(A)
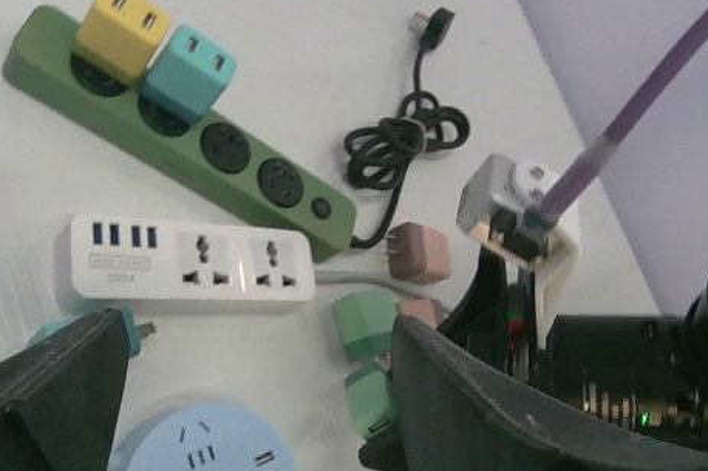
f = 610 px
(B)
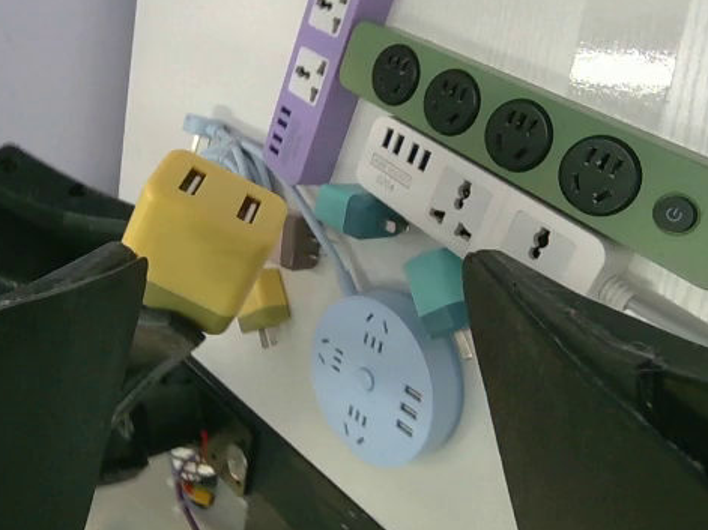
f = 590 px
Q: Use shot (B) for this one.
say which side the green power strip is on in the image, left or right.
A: right
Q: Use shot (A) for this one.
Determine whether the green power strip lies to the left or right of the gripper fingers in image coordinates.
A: left
